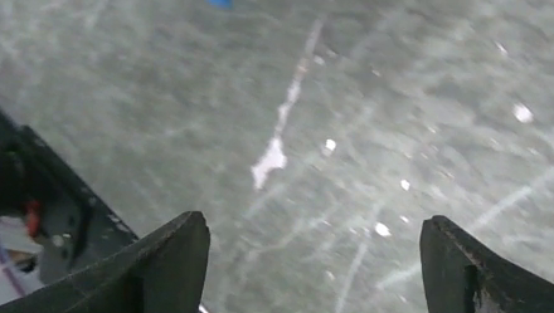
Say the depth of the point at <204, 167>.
14.5 inches

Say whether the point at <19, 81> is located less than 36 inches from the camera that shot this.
yes

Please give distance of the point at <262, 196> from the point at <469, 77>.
5.8 inches

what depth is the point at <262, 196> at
13.2 inches

